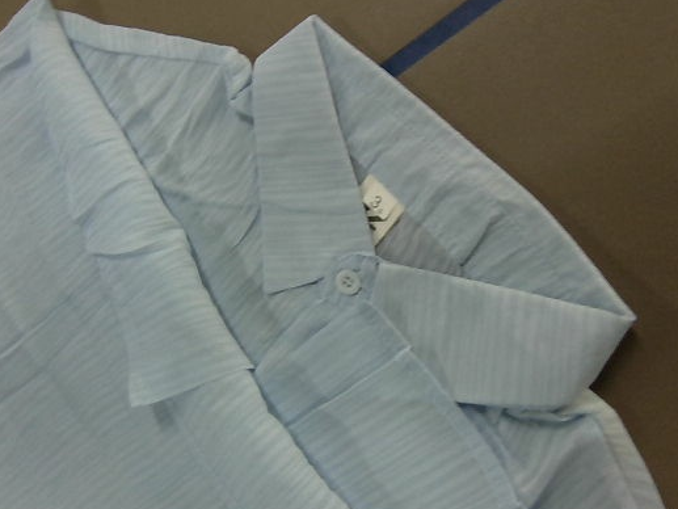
- camera to the neck label at column 377, row 209 distance pls
A rough figure will do. Reply in plain English.
- Seen from the camera, the neck label at column 377, row 209 lies at a depth of 282 mm.
- What's the depth of the point at column 634, row 437 in this frame? A rough figure will do. Reply in plain English.
- Relative to the camera, the point at column 634, row 437 sits at a depth of 242 mm.
- Would you say the white button at column 346, row 278 sits under 680 mm away from the camera? True or false?
- true
